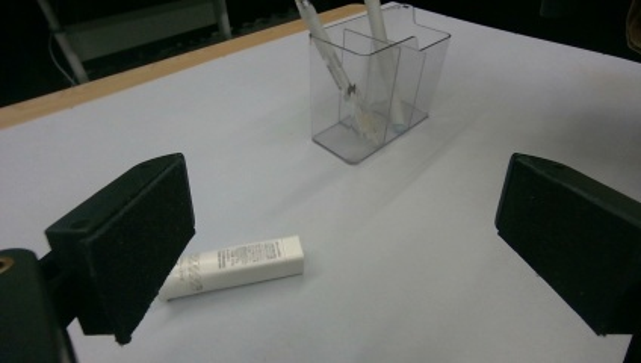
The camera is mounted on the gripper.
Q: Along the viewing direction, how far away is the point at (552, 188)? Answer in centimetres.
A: about 7.4 cm
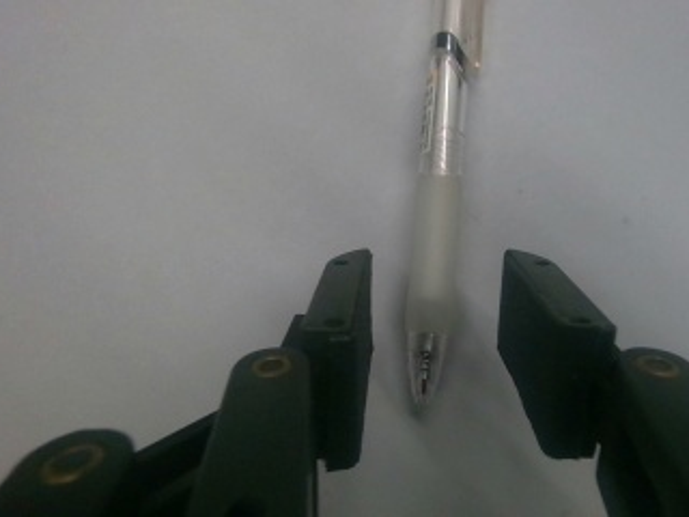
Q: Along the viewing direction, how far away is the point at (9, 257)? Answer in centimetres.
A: about 12.5 cm
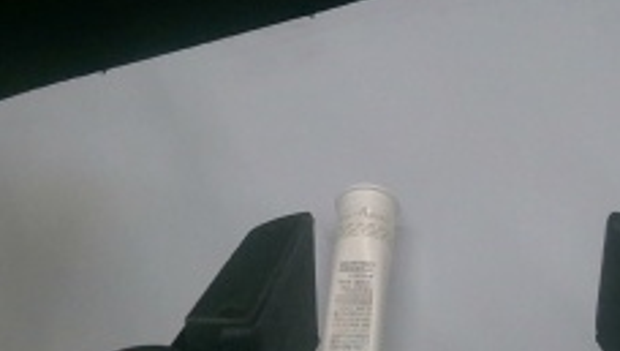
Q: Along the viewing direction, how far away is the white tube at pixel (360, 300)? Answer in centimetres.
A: about 20.5 cm
